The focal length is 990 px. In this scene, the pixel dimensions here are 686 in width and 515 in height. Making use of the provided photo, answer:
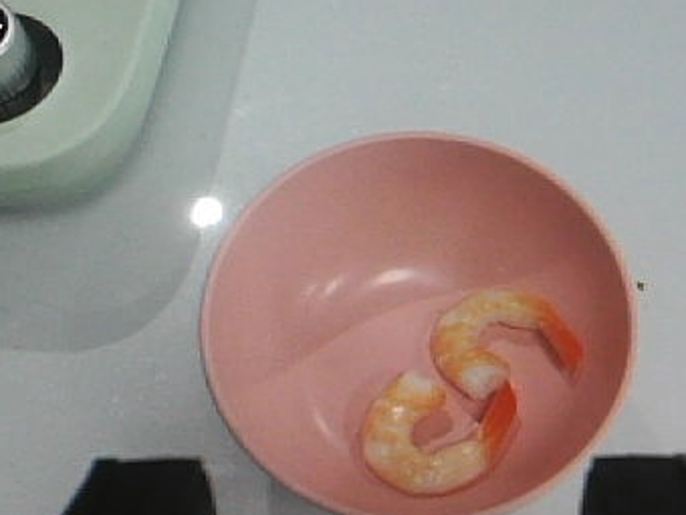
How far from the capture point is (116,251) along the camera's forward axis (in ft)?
1.28

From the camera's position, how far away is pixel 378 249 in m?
0.35

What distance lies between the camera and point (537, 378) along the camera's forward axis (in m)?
0.34

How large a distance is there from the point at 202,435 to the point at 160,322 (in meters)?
0.05

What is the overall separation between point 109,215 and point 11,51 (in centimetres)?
8.0

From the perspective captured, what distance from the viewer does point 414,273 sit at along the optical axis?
14.18 inches

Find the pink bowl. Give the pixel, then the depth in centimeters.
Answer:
(321,267), 34.9 centimeters

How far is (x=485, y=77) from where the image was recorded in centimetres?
42.3

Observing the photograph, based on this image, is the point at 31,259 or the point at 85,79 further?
the point at 31,259

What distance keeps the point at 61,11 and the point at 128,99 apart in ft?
0.15

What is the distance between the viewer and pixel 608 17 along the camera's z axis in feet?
1.43

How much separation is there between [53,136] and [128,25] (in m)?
0.05

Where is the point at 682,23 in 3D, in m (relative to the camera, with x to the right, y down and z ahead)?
(0.149, -0.102, 0.432)

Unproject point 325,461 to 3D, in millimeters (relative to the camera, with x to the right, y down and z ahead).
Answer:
(-6, 67, 326)

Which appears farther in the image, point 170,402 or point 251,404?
point 170,402

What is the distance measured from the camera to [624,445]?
0.34 m

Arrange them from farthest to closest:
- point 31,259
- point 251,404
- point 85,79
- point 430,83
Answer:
1. point 430,83
2. point 31,259
3. point 85,79
4. point 251,404

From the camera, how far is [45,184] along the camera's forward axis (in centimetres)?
35.4
